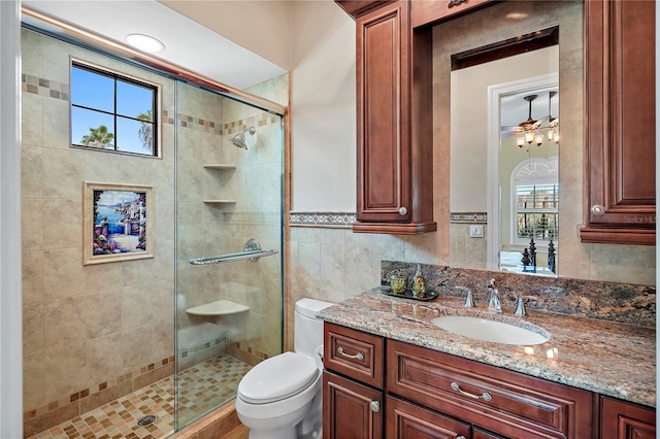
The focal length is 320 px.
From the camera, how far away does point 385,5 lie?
158 cm

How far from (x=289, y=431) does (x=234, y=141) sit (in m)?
1.75

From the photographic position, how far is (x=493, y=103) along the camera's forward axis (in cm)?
154

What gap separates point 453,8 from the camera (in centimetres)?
143

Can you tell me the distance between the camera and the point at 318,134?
2195 mm

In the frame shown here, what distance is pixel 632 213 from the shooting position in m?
1.07

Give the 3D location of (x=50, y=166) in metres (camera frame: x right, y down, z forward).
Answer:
(-1.70, -0.32, 1.96)

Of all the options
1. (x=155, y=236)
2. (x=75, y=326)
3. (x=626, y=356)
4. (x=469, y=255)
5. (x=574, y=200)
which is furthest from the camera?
(x=155, y=236)

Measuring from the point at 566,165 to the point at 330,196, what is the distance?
4.14 feet

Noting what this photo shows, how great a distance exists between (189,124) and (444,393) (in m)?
1.93

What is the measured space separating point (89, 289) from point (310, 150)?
1732mm

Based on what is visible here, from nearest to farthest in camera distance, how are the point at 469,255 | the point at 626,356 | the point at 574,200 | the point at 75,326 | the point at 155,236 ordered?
the point at 626,356, the point at 574,200, the point at 469,255, the point at 75,326, the point at 155,236

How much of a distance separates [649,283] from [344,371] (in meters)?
1.22

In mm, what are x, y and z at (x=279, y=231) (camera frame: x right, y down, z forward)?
(-366, 87, 2371)

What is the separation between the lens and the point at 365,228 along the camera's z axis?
167cm

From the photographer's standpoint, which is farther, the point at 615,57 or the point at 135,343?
the point at 135,343

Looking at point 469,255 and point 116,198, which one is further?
point 116,198

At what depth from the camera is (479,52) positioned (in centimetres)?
158

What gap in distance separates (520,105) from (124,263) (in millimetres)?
2615

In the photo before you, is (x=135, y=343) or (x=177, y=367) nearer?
(x=177, y=367)

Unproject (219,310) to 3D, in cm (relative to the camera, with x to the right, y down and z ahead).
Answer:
(-73, 60, 213)

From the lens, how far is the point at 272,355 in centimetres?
234

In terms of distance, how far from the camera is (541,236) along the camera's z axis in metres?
1.43
